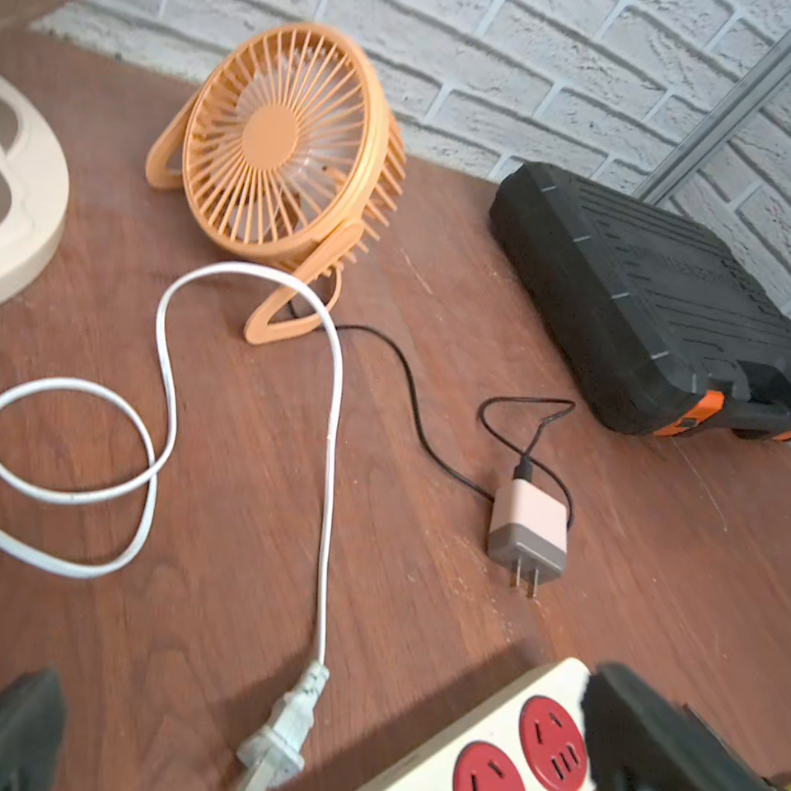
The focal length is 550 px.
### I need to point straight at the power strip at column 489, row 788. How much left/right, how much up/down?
Right: 6.4 cm, down: 15.0 cm

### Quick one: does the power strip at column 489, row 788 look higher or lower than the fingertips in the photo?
Lower

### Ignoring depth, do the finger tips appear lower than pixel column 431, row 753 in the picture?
No

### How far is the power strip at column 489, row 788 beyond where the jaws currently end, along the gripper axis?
About 6.4 cm

